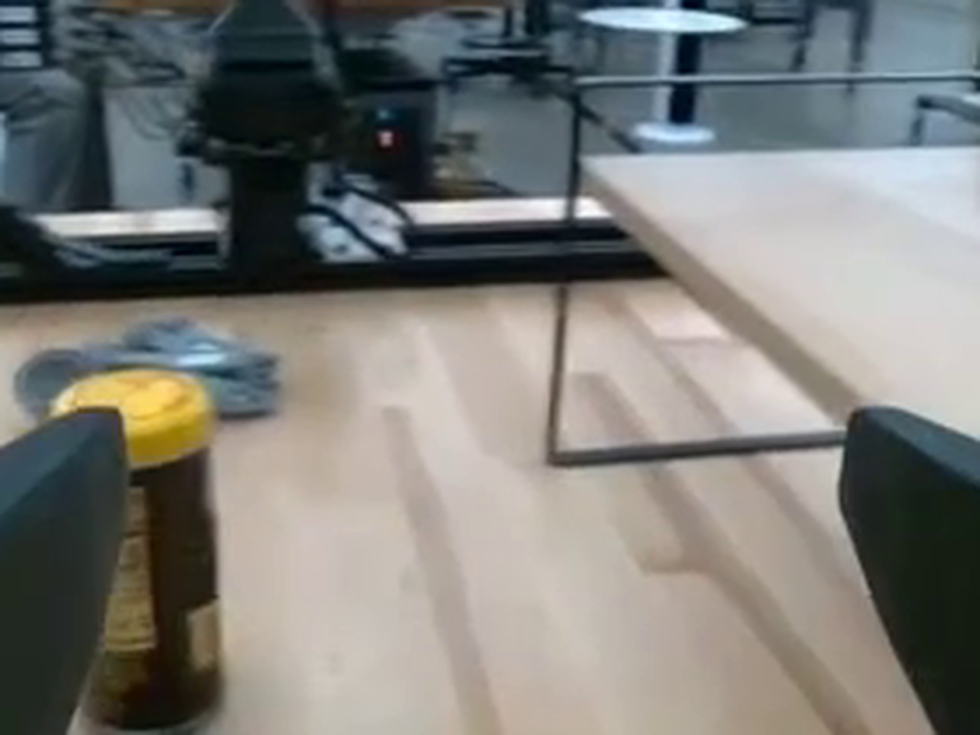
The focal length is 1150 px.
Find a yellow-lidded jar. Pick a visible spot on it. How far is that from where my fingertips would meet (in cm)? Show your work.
Where the fingertips would meet: at (493, 469), depth: about 10.9 cm
Yellow-lidded jar: at (155, 677), depth: about 35.6 cm
Ahead = object depth - fingertip depth = 35.6 - 10.9 = 24.7 cm
Right of the fingertips: about -8.2 cm
Down from the fingertips: about 10.7 cm
Straight-line distance = sqrt(ahead^2 + right^2 + down^2) = sqrt(24.7^2 + (-8.2)^2 + 10.7^2) = 28.1 cm
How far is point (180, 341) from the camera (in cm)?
63.3
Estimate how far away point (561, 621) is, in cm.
42.1
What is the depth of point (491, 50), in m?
3.94
